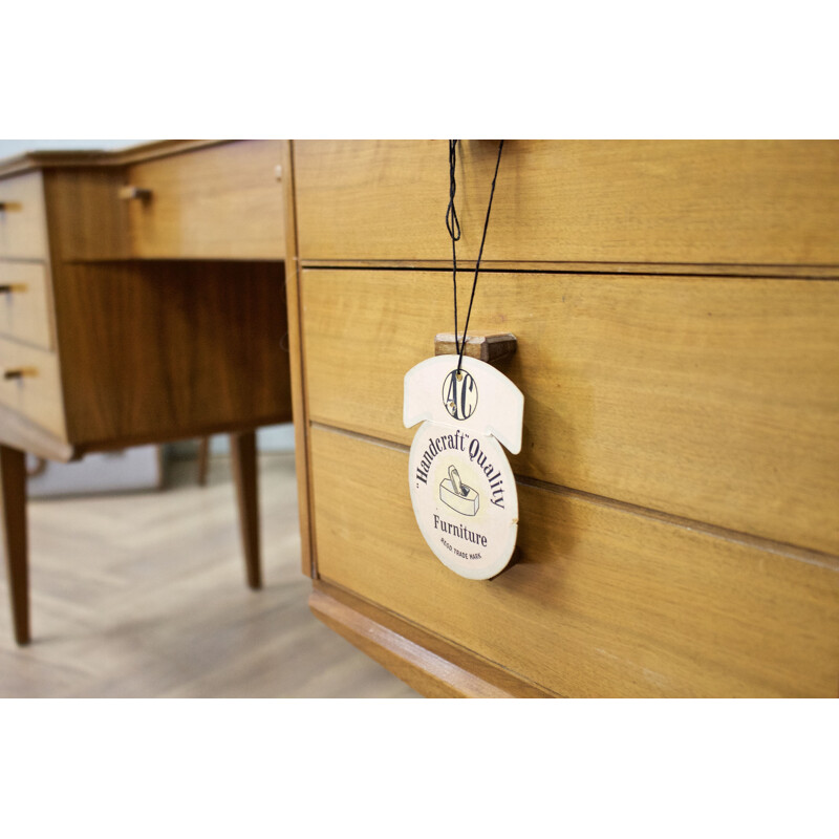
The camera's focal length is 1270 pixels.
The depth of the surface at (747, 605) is 0.786 metres.
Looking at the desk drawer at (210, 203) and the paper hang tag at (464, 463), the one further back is the desk drawer.
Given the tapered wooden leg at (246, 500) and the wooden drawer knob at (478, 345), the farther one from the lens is the tapered wooden leg.
